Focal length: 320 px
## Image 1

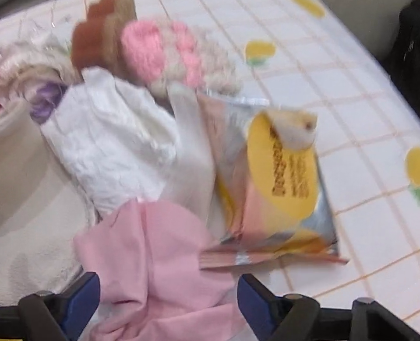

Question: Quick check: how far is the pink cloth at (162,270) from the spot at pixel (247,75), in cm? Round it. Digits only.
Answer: 20

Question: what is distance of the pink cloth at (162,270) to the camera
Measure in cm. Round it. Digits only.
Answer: 17

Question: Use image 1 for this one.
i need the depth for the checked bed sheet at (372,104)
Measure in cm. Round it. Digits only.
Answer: 28

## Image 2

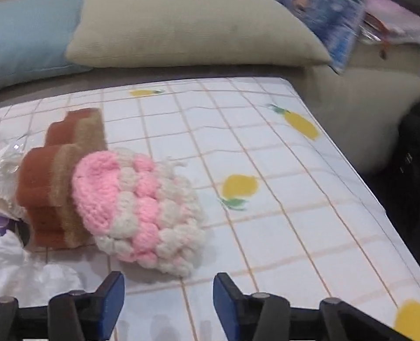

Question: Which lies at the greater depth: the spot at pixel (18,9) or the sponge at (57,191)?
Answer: spot at pixel (18,9)

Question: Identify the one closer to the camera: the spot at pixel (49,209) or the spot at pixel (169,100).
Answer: spot at pixel (49,209)

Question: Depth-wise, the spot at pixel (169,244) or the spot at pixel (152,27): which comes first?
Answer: spot at pixel (169,244)

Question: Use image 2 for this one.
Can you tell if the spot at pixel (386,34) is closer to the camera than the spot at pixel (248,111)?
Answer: No

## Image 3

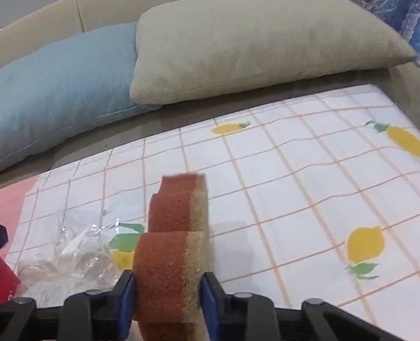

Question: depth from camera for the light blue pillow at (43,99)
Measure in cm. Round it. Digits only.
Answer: 47

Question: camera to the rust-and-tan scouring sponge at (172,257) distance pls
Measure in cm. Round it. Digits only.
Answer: 13

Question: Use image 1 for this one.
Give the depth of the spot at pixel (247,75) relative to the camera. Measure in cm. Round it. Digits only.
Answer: 30

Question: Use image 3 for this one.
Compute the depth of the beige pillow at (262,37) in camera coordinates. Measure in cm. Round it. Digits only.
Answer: 44

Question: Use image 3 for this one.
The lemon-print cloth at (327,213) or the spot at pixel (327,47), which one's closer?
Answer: lemon-print cloth at (327,213)

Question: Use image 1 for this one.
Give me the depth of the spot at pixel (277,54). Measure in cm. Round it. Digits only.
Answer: 32

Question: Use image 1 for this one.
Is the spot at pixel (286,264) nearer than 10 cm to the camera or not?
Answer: No

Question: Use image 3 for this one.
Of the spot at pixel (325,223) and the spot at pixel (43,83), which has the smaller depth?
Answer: spot at pixel (325,223)

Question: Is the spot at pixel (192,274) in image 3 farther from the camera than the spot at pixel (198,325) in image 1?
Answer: No

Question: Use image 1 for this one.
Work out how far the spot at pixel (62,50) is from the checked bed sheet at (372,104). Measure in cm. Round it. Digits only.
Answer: 29

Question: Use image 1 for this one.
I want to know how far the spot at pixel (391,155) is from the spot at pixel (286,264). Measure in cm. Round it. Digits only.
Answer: 14

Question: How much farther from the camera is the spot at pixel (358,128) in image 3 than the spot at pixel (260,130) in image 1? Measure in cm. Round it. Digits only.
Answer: 17

